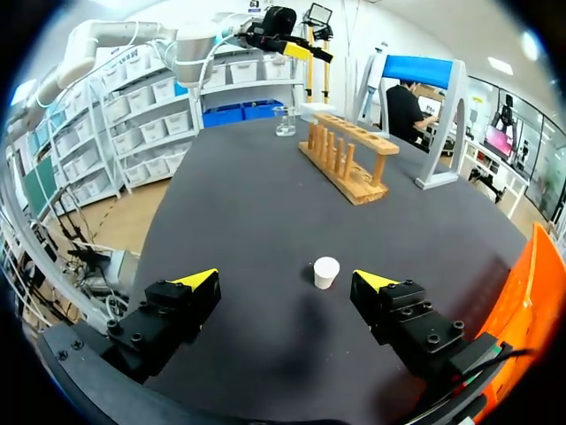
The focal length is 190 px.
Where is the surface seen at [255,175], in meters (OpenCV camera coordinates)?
(-0.058, -0.058, 0.337)

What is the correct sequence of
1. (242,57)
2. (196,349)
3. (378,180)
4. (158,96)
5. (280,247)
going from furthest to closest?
(242,57), (158,96), (378,180), (280,247), (196,349)

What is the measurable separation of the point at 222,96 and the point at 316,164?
7.447 ft

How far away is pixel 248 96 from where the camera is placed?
2.080m

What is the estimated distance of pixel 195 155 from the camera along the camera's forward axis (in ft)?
1.480

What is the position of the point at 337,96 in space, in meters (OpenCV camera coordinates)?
(0.736, -1.616, 2.305)

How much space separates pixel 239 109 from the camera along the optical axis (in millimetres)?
1642

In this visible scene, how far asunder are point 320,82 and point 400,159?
2361 mm

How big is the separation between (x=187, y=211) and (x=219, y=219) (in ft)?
0.209

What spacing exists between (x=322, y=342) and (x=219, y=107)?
8.200ft

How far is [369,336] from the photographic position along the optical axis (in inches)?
4.61

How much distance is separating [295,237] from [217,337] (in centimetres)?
13.8

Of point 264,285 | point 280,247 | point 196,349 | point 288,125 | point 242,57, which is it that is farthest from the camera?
point 242,57

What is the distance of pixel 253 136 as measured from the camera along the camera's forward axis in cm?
54.3

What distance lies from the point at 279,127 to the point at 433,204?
1.447 feet

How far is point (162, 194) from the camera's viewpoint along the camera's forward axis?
1747mm

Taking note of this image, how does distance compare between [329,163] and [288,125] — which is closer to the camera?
[329,163]

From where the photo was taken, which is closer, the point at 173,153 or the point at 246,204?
the point at 246,204

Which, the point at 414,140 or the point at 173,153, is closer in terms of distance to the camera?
the point at 414,140

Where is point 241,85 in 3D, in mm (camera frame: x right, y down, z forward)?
(-451, -1221, 1550)

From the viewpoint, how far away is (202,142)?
1.797 ft

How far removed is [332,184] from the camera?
0.303 metres

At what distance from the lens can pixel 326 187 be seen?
29.6 centimetres
